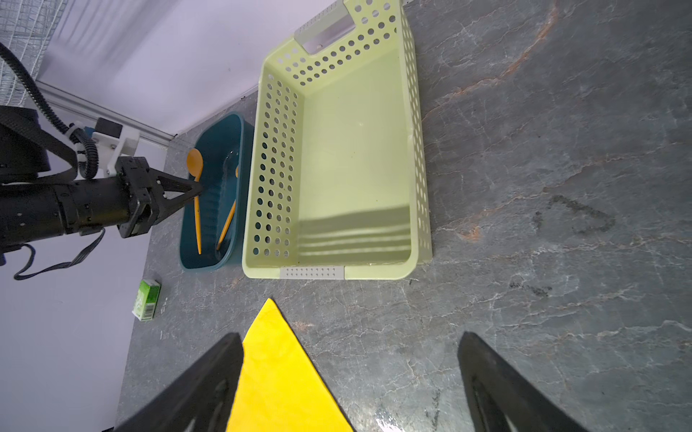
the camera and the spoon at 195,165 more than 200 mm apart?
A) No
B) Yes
B
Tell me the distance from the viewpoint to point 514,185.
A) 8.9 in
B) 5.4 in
A
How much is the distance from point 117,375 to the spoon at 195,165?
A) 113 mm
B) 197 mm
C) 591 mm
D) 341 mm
C
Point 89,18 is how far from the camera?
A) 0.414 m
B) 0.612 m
A
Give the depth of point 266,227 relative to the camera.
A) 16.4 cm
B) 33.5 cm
B
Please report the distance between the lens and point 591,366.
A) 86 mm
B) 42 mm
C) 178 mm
C
